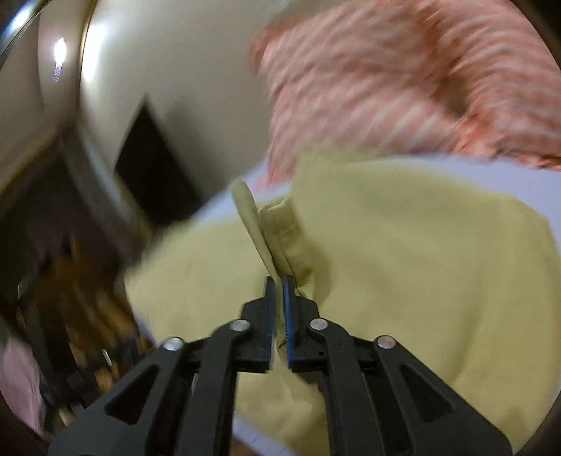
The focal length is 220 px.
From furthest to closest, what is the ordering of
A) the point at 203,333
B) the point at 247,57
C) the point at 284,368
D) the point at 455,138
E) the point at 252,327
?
the point at 247,57 > the point at 455,138 > the point at 203,333 > the point at 284,368 > the point at 252,327

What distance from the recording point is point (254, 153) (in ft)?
2.522

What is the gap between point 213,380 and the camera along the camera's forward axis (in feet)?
0.166

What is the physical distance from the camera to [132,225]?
241.6 centimetres

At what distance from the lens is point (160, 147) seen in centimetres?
76.4

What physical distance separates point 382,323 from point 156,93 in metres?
1.228

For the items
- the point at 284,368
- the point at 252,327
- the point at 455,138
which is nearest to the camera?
the point at 252,327

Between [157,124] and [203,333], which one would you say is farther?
[157,124]

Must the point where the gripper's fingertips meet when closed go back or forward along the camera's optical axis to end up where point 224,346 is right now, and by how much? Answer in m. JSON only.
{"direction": "back", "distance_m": 0.064}

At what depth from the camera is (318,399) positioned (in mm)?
103

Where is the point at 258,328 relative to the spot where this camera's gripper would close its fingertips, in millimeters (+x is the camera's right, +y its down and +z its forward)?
(-10, 4, -48)

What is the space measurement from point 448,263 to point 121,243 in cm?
302.7

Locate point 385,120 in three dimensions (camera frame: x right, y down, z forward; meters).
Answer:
(0.183, -0.187, 0.311)

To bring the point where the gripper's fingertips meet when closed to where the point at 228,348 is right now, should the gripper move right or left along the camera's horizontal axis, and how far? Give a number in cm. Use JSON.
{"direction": "left", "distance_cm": 1.9}

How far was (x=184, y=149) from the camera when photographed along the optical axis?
96.1cm

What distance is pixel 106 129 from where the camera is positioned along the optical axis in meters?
1.378

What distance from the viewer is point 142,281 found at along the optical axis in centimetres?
31.6

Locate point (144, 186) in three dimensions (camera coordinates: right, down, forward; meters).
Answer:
(-0.803, -0.249, 1.086)

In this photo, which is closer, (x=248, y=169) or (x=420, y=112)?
(x=420, y=112)

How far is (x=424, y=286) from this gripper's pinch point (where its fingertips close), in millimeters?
107

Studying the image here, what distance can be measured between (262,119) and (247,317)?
700mm

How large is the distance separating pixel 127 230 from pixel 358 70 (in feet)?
9.814

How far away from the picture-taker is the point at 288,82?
1.369ft

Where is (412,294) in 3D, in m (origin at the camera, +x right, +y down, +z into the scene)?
(0.098, 0.049, 0.132)

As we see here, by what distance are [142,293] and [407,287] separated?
353mm

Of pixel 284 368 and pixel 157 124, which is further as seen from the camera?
pixel 157 124

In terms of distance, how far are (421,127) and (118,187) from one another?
308.2cm
